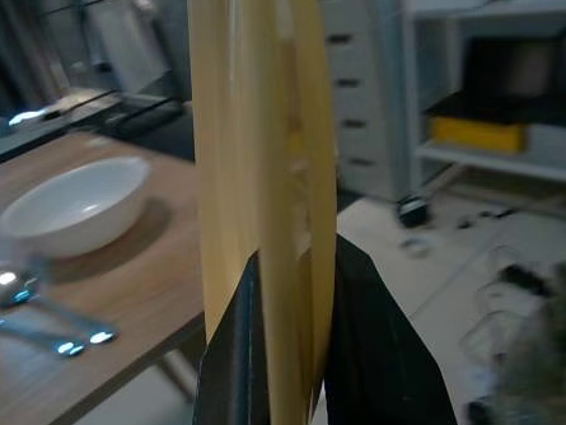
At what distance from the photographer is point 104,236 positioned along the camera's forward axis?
0.482 metres

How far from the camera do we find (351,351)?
0.071 meters

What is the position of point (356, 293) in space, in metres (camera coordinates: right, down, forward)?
(0.011, 0.012, 0.077)

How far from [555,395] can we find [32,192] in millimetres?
586

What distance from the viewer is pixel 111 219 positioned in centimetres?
47.7

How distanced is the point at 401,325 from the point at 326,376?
0.013 metres

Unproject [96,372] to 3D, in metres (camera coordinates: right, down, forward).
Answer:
(-0.135, 0.115, 0.367)

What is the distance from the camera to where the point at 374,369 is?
0.225 feet

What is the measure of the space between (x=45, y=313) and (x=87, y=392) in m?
0.116

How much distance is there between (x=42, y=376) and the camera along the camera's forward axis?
37.8 cm

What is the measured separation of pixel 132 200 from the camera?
1.619 ft

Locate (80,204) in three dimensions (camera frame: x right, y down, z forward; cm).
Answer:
(-22.3, -0.9, 55.3)

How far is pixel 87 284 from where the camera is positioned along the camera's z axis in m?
0.457

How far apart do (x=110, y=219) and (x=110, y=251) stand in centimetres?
3.6

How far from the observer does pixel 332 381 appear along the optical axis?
0.072 metres

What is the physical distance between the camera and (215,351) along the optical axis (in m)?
0.073

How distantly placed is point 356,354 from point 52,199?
0.537 meters

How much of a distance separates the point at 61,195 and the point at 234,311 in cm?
52.5
